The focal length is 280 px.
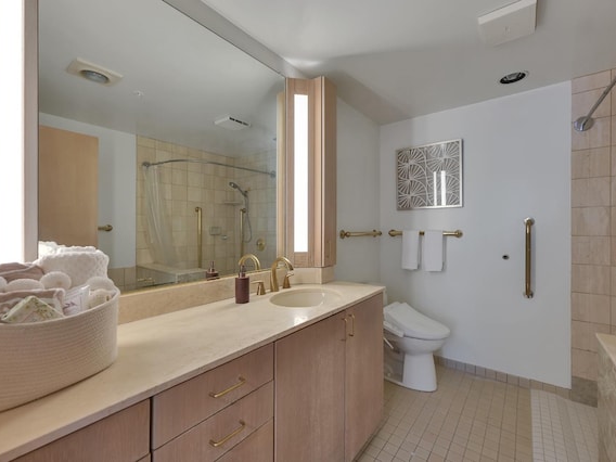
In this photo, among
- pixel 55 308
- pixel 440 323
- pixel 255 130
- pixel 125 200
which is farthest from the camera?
pixel 440 323

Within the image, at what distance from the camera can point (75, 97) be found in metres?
1.01

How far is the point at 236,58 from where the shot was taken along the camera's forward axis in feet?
5.04

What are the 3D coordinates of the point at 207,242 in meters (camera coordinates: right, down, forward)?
(-0.50, 0.06, 1.42)

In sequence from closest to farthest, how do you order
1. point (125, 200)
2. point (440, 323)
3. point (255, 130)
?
point (125, 200) < point (255, 130) < point (440, 323)

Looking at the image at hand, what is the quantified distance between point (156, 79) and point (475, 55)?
176cm

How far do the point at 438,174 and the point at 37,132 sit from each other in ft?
8.11

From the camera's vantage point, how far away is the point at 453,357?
7.60 feet

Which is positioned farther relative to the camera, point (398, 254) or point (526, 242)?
point (398, 254)

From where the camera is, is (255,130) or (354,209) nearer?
(255,130)

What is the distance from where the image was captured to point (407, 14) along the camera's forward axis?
133 centimetres

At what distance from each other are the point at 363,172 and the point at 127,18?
1845mm

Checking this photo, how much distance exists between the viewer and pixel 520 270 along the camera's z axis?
202 cm

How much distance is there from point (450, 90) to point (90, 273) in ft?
7.78

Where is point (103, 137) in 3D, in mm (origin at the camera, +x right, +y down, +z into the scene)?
(-762, -351, 1077)

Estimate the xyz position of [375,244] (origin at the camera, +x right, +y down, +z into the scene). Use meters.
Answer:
(0.67, 0.13, 2.66)

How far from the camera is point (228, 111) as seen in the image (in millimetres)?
1580

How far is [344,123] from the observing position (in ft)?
7.42

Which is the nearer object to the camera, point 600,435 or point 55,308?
point 55,308

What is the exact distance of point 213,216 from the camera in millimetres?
1445

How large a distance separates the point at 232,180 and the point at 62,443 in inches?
47.9

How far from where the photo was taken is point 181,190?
1.32 metres

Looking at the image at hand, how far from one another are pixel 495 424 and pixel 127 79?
2653 mm
